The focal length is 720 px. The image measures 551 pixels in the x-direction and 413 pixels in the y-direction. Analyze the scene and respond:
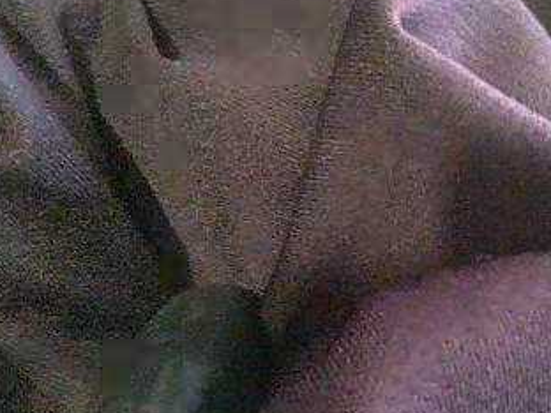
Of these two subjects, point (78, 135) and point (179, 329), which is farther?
point (78, 135)

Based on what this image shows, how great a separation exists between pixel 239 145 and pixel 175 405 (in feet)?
0.140

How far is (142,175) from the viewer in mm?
107

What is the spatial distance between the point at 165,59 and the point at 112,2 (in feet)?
0.038

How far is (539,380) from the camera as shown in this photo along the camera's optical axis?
6.6 centimetres

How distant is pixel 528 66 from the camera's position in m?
0.087

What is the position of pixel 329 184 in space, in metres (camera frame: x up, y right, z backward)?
(0.003, 0.006, -0.085)

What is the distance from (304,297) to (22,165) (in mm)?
41

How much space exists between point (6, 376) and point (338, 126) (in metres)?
0.061

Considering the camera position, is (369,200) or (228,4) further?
(228,4)

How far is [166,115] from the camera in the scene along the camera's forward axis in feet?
0.349

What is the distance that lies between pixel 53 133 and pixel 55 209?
1.0cm

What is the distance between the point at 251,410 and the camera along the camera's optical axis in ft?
0.261

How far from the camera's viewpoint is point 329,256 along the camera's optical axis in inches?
3.37

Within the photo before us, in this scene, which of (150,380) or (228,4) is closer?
(150,380)

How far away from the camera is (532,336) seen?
0.067 metres

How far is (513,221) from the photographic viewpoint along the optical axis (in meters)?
0.079

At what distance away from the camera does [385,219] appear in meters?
0.083

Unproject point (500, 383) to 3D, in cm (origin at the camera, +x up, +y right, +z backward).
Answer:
(-1.7, 2.1, -6.5)

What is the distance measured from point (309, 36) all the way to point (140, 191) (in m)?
0.033

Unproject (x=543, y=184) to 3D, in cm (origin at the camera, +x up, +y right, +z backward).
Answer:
(0.3, 2.9, -7.6)
